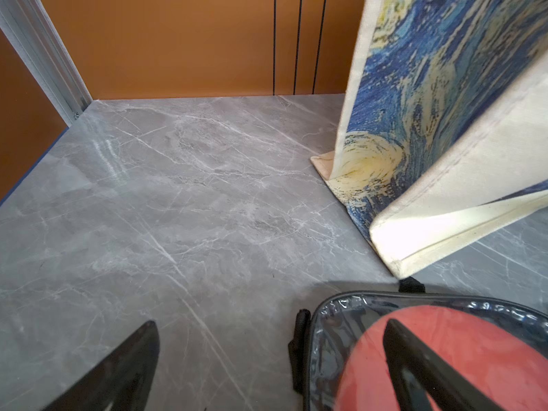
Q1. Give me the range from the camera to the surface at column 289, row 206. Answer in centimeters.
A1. 23.2 cm.

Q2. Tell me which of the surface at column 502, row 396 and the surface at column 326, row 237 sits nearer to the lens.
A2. The surface at column 502, row 396.

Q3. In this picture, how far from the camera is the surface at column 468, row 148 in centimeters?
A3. 12.1 cm.

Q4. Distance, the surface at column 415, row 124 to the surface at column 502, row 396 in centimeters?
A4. 17.3 cm.

